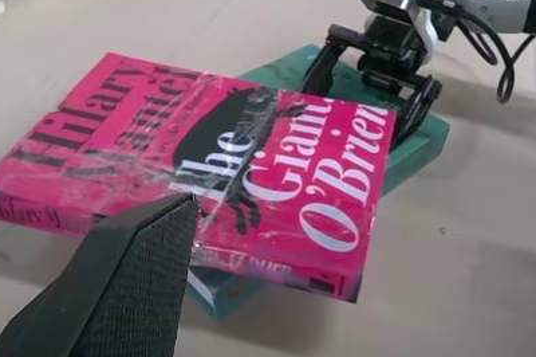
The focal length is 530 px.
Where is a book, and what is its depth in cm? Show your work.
Pixel: (284, 168)
Opposite edges: (35, 127), (375, 206)
Apparent size = √((375 - 35)² + (206 - 127)²) = 349 px
Physical size ≈ 21.1 cm
Distance = focal length × physical size / apparent size = 530 × 21.1 / 349 = 32.0 cm
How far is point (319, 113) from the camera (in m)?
0.352
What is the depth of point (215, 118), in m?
0.337
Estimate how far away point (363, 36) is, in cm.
40.8
